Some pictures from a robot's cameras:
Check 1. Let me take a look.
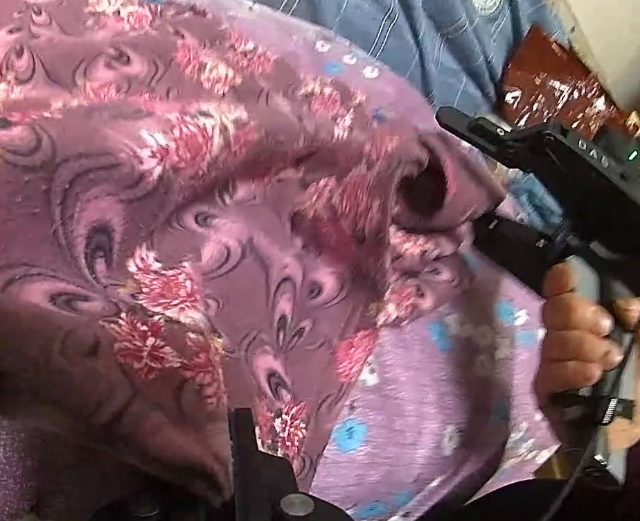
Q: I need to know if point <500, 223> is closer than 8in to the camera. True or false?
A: False
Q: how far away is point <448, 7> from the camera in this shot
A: It's about 22.5in away.
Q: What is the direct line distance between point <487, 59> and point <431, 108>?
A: About 7.5in apart.
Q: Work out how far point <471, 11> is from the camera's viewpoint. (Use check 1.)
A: Around 24.2in.
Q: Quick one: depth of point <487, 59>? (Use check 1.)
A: I'd say 27.0in.
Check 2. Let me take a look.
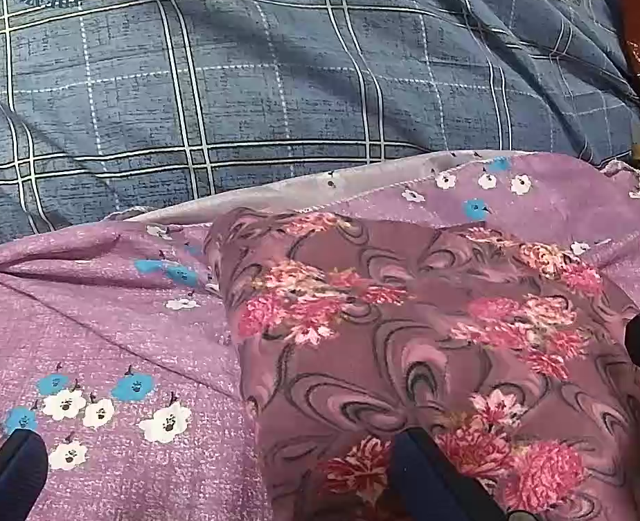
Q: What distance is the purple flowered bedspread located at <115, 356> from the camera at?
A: Approximately 8.4in.
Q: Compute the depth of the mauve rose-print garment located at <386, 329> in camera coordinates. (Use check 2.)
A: Roughly 6.2in from the viewpoint.
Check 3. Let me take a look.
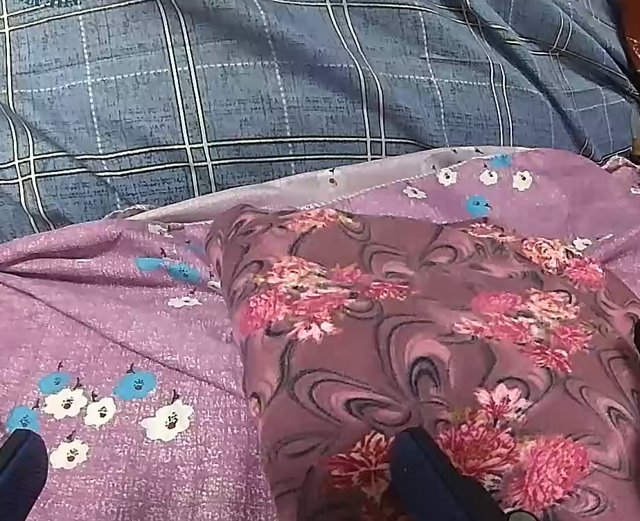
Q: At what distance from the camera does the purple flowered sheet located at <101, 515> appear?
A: Approximately 5.1in.
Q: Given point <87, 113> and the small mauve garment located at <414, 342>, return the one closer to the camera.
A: The small mauve garment located at <414, 342>, it seems.
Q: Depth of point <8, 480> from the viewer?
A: Its depth is about 2.6in.
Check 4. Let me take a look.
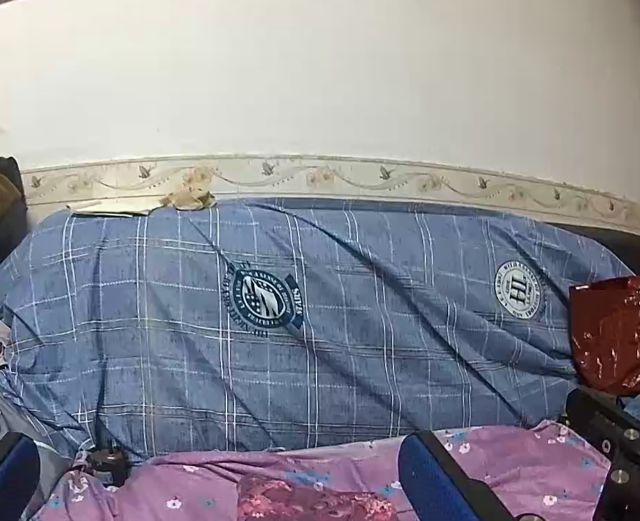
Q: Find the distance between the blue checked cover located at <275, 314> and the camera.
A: The blue checked cover located at <275, 314> sits about 28.7in away.
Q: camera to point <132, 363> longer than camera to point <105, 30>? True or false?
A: False
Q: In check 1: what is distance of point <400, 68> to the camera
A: 24.1in or so.
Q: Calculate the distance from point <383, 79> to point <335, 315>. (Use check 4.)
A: The distance is about 26.1in.
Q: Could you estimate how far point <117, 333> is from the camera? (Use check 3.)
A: Looks like 8.8in.
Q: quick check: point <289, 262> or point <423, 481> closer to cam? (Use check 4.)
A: That would be point <423, 481>.
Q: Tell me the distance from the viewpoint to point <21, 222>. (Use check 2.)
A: Roughly 11.3in from the viewpoint.
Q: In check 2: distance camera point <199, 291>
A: Somewhere near 10.2in.
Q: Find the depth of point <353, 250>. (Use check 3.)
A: Point <353, 250> sits about 8.2in away.
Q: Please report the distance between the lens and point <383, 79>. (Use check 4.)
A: About 41.5in.
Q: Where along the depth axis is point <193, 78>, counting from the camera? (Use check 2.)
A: 12.5in, roughly.
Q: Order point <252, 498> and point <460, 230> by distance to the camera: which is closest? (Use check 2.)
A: Point <252, 498>.
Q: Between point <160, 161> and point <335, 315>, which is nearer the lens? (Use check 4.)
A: Point <335, 315> is closer.
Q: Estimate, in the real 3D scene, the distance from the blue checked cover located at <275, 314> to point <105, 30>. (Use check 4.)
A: Around 33.6in.
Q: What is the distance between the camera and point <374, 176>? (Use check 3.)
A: 14.2in or so.
